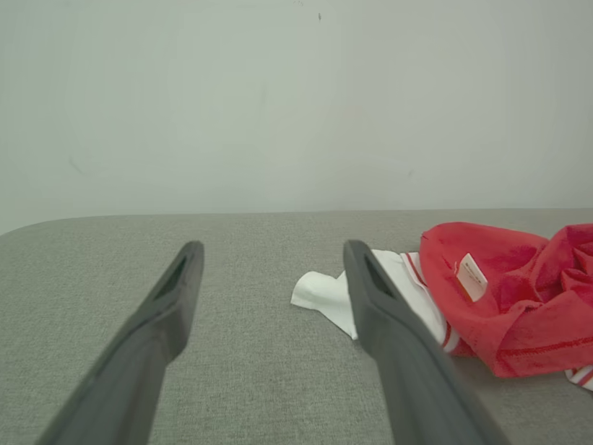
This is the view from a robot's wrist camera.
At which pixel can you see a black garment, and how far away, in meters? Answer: I can't find the black garment in this picture.
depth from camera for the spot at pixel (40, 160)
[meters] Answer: Approximately 0.533m
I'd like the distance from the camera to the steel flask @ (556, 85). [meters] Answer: The camera can't see the steel flask from here.
